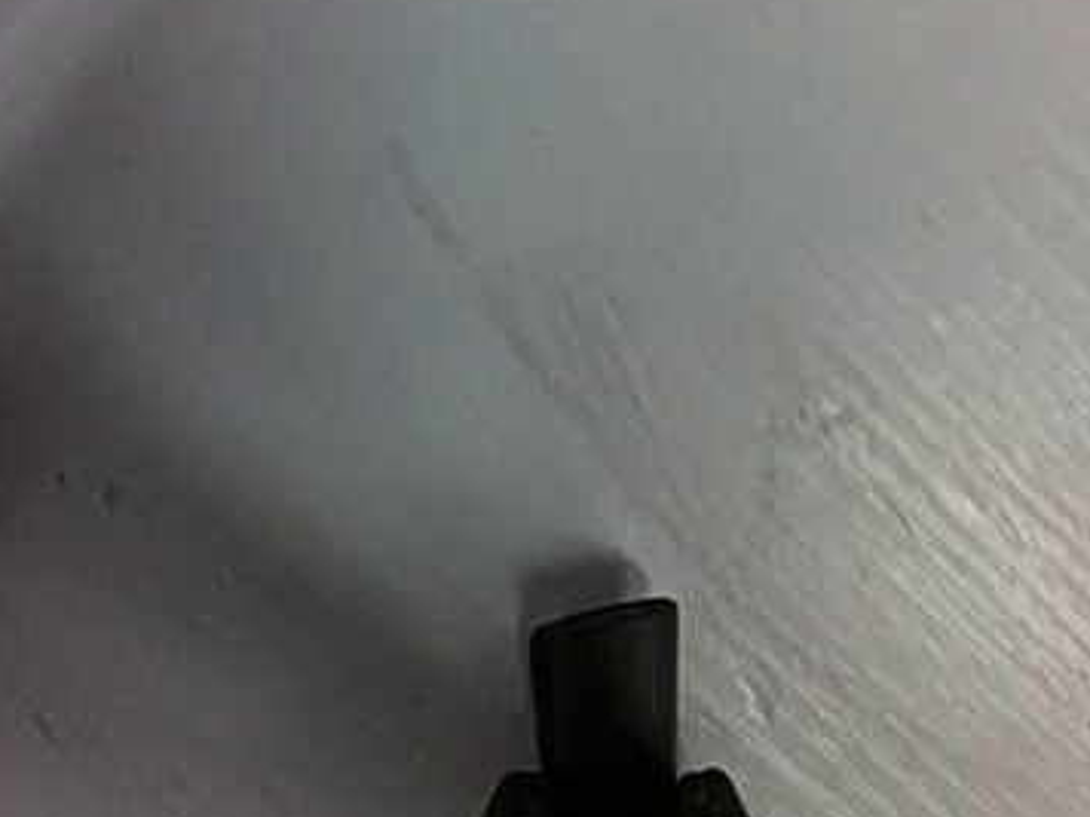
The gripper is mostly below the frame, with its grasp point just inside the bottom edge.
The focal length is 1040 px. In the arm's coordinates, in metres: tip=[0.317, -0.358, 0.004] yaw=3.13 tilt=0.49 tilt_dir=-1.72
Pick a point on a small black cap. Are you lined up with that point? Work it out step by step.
Small black cap: pixel (607, 711)
Going straight down, the gripper lands at: (629, 805)
Error right in the picture ≈ -0.002 m
Error up in the picture ≈ 0.011 m
Picture right, in the arm's axes = (cos(yaw), sin(yaw)) = (cos(3.13), sin(3.13)) = (-1.000, 0.012)
Picture up, in the arm's axes = (-sin(yaw), cos(yaw)) = (-0.012, -1.000)
Move = error right × picture right + error up × picture up = -0.002 × (-1.000, 0.012) + 0.011 × (-0.012, -1.000) = (0.002, -0.011) m
New position = tip + move = (0.317, -0.358) + (0.002, -0.011) = (0.319, -0.369) m
Length of the move = √(0.002² + (-0.011)²) = 0.011 m
Lined up (within 0.02 m)? 0.011 < 0.02, so yes
